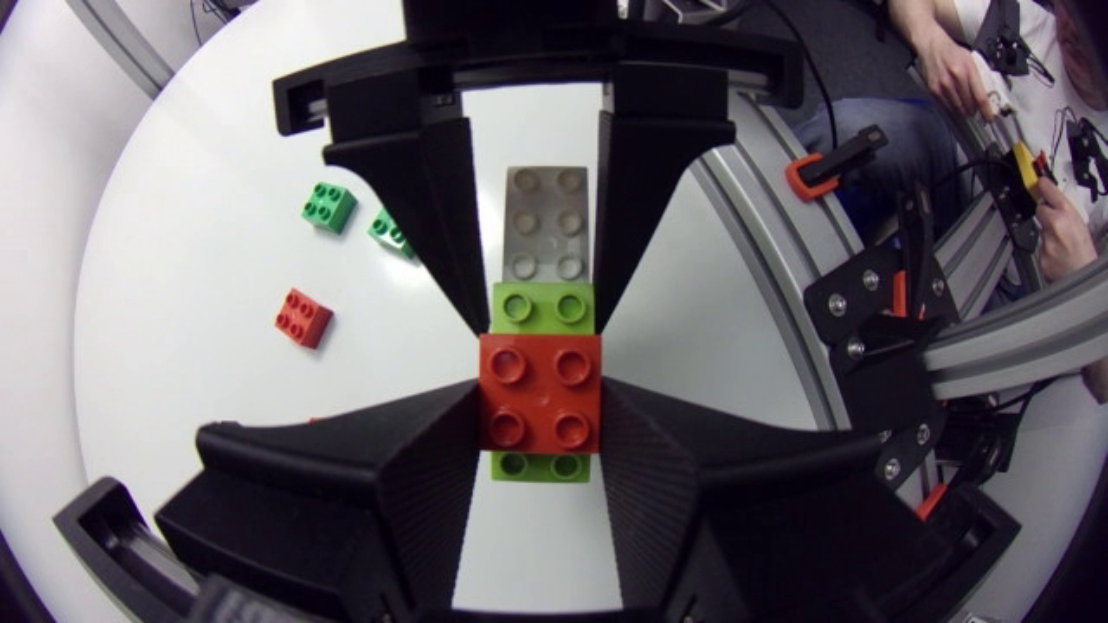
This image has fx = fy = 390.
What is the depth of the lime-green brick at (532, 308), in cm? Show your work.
Actual span ≈ 3.1 cm
Opposite edges: (492, 308), (592, 308)
Span in pixels = 592 - 492 = 100 px
Distance from the camera = focal length · actual span / span in pixels = 390 · 3.1 / 100 = 12.1 cm
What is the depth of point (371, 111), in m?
0.09
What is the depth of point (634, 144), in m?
0.09
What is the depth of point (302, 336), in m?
0.23
